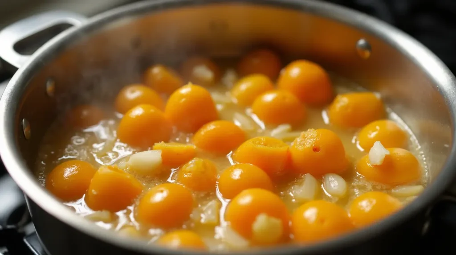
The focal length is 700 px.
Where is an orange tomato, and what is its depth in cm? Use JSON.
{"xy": [392, 168], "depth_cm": 34.1}
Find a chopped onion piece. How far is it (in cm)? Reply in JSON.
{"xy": [146, 162], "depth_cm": 34.2}
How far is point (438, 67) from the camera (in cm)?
35.5
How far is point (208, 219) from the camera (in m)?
0.32
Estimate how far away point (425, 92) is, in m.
0.37
